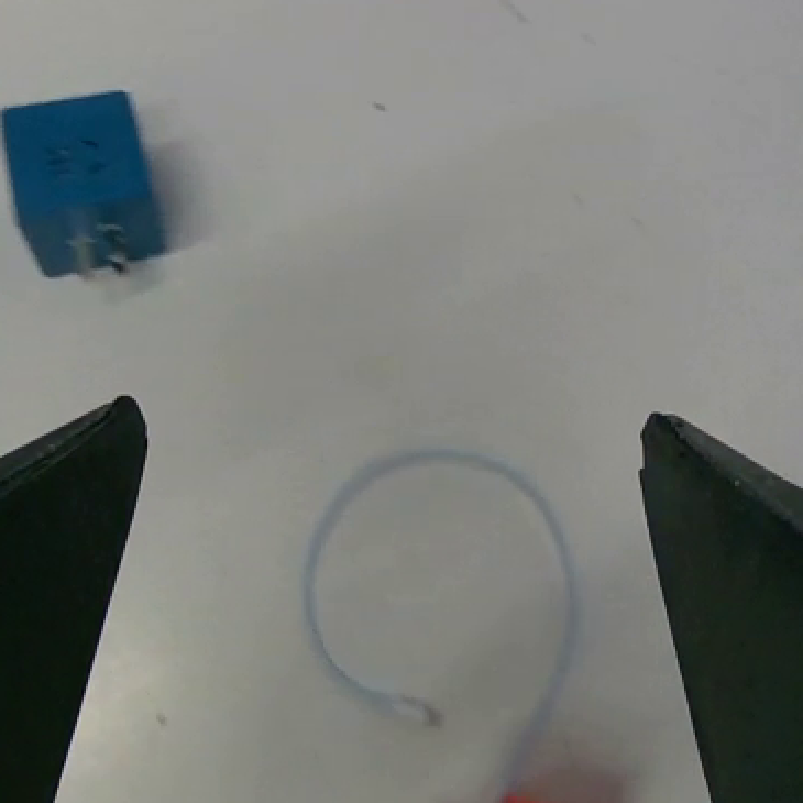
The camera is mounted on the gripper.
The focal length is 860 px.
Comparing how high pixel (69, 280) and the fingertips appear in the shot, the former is higher.
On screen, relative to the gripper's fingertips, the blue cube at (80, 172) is higher.
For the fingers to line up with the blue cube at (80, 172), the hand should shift 14.8 centimetres left.
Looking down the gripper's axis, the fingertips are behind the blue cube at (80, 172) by 20.8 centimetres.
